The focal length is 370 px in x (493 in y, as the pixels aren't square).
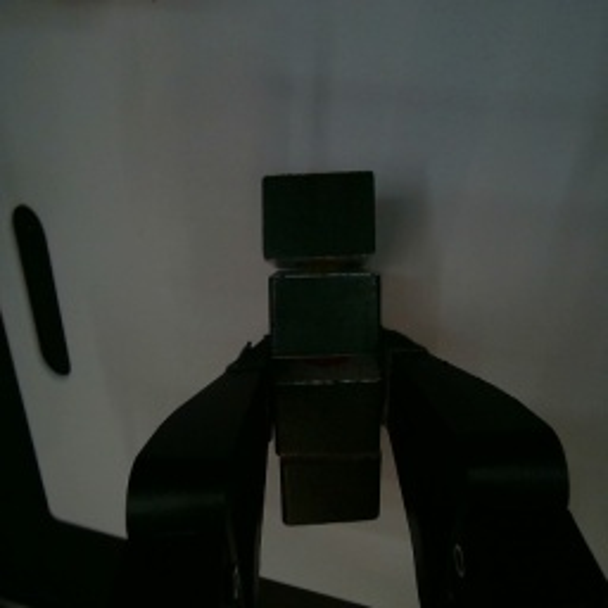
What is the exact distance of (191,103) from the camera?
0.156 metres

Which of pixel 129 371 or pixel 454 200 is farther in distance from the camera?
pixel 129 371

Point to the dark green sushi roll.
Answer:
(321,238)

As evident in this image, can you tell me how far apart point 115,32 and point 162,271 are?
80 millimetres

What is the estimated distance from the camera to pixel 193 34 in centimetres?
14.7

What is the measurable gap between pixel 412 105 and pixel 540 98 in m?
0.044

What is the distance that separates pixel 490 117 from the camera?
13.4 cm

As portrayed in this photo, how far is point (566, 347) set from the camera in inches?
6.07

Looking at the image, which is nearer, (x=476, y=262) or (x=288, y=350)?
(x=288, y=350)

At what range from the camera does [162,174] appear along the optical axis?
0.553 feet

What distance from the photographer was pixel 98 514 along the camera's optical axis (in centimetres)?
25.5

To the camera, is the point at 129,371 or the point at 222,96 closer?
the point at 222,96

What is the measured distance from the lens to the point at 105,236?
0.185 meters

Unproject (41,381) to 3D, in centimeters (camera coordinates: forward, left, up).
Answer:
(22.7, 16.3, -3.5)

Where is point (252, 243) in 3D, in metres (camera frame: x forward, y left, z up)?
(0.169, 0.024, 0.021)

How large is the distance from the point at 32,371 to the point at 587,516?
0.310 metres

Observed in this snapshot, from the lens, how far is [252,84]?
149 mm

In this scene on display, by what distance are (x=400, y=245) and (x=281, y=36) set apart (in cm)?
7.7
